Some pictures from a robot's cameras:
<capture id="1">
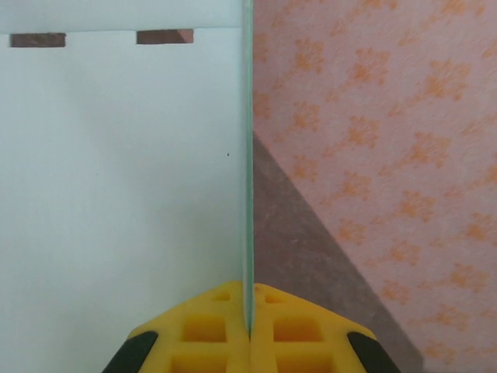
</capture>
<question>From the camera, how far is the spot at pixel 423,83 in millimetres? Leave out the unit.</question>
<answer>396</answer>
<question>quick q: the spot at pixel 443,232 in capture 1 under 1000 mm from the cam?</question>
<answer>yes</answer>
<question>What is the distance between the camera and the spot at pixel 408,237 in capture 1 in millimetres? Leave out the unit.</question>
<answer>501</answer>
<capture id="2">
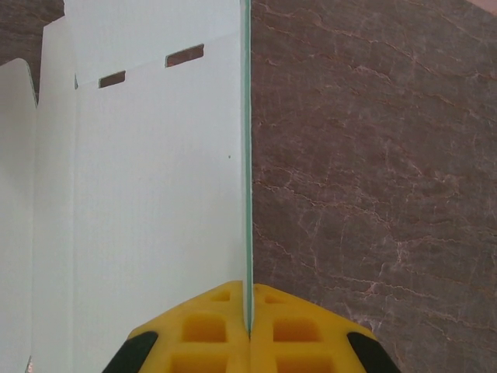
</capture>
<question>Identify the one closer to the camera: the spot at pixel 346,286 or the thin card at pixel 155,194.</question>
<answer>thin card at pixel 155,194</answer>
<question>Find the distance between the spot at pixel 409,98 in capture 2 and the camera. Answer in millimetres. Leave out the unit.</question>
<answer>312</answer>
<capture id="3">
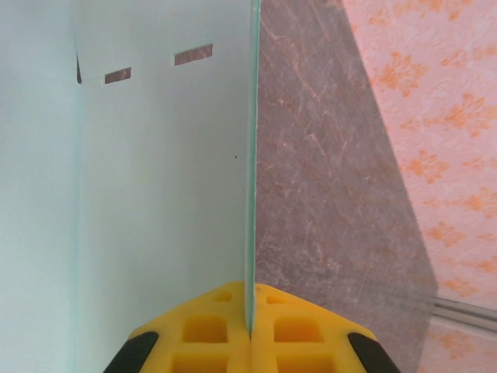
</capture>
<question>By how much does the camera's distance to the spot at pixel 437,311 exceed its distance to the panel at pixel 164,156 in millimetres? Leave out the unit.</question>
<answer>470</answer>
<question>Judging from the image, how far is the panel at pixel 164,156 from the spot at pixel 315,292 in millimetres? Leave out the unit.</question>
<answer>234</answer>
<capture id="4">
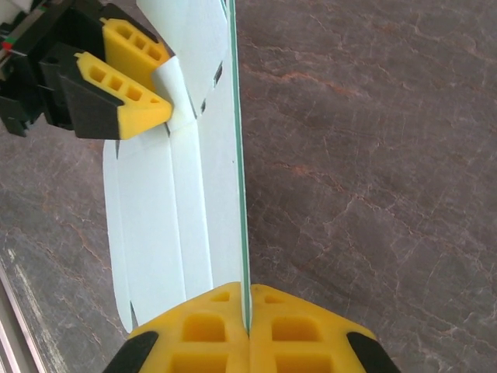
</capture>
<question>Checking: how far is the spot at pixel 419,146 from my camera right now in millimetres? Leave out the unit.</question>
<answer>300</answer>
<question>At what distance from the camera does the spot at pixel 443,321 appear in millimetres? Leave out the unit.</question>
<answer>263</answer>
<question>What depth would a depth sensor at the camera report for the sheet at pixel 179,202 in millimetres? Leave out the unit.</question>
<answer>219</answer>
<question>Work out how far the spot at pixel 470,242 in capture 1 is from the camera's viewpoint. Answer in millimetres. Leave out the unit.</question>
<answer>452</answer>
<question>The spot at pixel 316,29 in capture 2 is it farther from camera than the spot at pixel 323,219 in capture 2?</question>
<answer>yes</answer>
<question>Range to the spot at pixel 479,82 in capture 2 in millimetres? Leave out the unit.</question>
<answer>322</answer>
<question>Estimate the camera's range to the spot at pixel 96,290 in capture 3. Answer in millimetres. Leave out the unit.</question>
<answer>144</answer>
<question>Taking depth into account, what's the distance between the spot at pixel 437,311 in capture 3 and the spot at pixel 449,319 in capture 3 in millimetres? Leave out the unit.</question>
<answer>21</answer>
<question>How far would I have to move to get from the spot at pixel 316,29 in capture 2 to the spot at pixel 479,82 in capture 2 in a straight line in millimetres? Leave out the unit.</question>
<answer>183</answer>
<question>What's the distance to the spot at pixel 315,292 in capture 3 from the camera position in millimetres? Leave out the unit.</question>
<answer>303</answer>
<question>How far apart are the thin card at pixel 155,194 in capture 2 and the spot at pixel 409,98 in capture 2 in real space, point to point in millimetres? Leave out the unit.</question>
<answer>289</answer>
